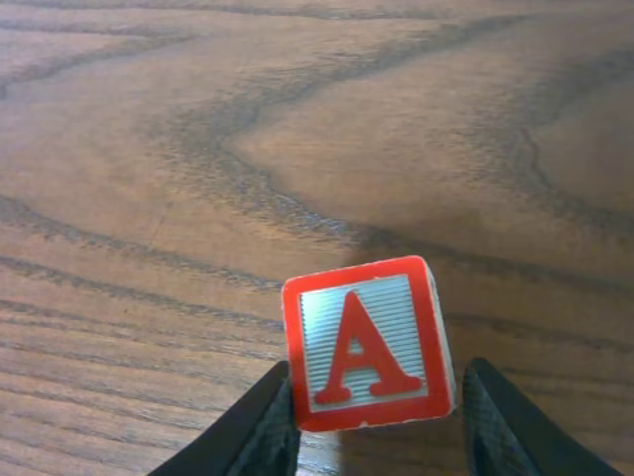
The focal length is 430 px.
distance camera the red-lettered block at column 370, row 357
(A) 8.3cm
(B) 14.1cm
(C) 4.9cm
A
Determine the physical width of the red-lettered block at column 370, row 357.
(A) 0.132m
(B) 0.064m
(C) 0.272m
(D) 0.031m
D
